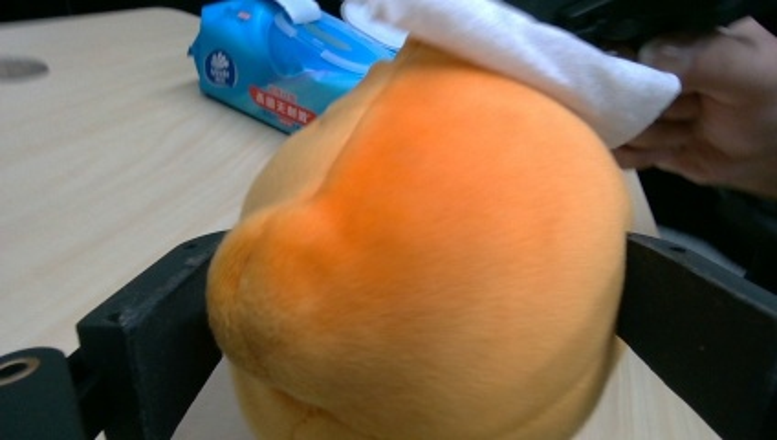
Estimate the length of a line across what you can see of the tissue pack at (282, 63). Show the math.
Actual size ≈ 8.0 cm
Endpoints: (257, 118), (301, 24)
Apparent size = √((301 − 257)² + (118 − 24)²) = 104 px
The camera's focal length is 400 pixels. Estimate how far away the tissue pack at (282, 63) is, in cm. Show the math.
Distance from the camera = focal length × actual size / apparent size = 400 × 8.0 / 104 = 30.8 cm
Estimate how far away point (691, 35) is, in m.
0.131
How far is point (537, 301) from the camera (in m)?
0.063
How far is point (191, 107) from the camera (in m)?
0.317
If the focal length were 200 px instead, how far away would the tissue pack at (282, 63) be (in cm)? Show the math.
Distance from the camera = focal length × actual size / apparent size = 200 × 8.0 / 104 = 15.4 cm
